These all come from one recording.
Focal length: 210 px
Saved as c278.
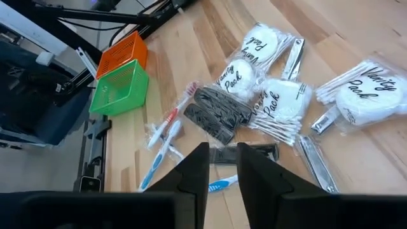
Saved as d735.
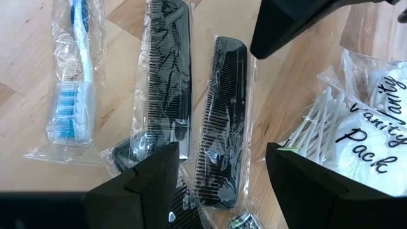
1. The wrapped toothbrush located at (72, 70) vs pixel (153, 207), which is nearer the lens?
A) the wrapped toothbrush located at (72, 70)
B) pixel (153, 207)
B)
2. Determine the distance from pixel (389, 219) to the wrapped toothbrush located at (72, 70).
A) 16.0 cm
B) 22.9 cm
A)
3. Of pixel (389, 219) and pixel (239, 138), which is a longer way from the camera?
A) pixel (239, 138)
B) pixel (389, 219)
A)
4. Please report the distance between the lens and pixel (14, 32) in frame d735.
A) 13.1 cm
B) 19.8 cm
A)
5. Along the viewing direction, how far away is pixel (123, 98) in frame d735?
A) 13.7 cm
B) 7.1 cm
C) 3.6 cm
A)
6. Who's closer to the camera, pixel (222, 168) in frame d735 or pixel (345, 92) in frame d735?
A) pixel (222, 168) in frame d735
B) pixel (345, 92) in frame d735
A)
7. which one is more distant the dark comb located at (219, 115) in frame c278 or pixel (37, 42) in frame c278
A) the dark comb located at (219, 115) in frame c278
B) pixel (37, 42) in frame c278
B)
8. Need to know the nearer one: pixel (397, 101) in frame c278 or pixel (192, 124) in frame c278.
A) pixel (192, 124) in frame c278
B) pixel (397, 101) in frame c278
B)
